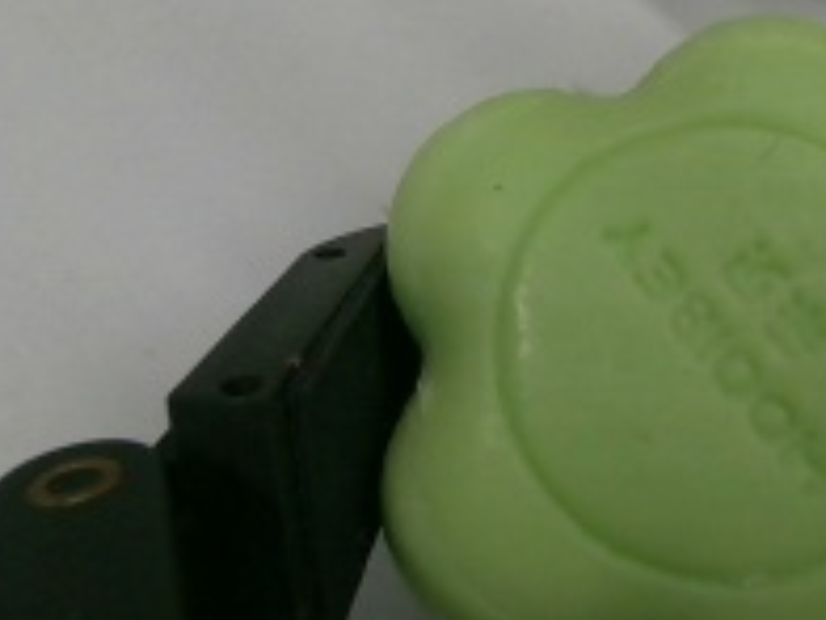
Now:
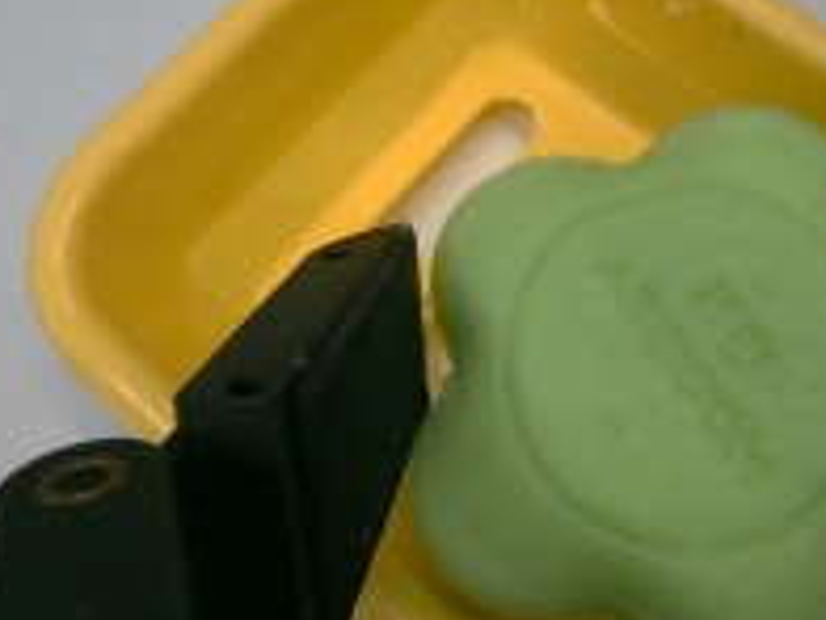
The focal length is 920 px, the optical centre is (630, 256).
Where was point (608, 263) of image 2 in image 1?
moved
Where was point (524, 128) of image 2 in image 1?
out of view
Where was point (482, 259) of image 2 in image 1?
moved
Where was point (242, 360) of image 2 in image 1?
on the gripper
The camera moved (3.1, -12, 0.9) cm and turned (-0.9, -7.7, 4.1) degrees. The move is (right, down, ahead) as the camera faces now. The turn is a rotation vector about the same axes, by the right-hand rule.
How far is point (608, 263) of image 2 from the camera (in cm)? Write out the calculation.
Same point in image 1: it moved, so can't triangulate
Depth ≈ 9.8 cm
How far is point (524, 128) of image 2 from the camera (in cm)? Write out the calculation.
Same point in image 1: out of view, so can't triangulate
Depth ≈ 14.7 cm
